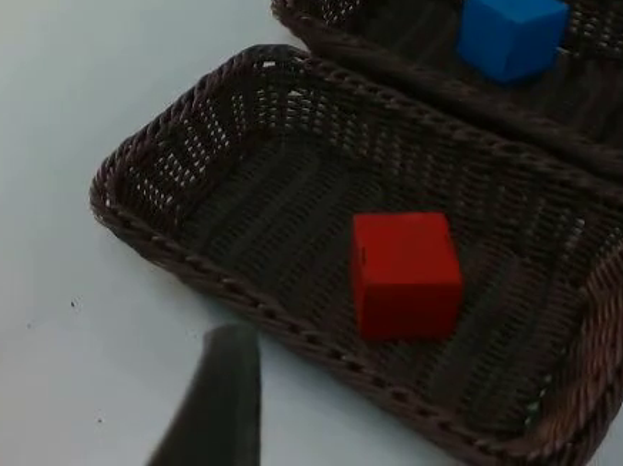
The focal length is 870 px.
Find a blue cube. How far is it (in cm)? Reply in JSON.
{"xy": [513, 23], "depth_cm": 58.6}
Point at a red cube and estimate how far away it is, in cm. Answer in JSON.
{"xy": [405, 270], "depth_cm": 44.8}
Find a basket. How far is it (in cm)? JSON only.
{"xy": [238, 191], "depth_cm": 55.8}
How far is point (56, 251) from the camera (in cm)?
54.6
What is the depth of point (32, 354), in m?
0.49
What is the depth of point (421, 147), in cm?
53.9
